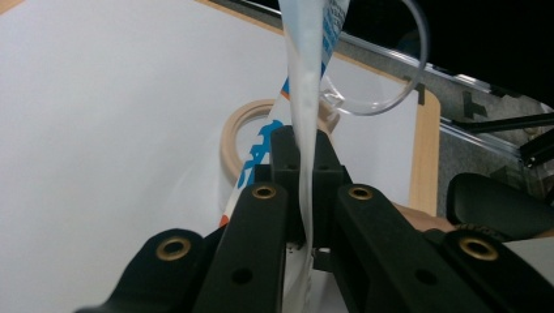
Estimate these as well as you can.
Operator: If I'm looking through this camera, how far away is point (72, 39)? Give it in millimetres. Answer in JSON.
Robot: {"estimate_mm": 325}
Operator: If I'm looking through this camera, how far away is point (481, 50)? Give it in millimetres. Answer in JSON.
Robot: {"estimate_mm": 1101}
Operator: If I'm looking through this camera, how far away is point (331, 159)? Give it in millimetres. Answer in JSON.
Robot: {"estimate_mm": 94}
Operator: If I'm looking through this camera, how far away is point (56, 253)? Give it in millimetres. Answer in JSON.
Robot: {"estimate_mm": 217}
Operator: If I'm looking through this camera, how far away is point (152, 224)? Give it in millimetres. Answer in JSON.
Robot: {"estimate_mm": 241}
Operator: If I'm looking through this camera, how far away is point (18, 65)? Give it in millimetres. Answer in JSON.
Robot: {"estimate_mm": 294}
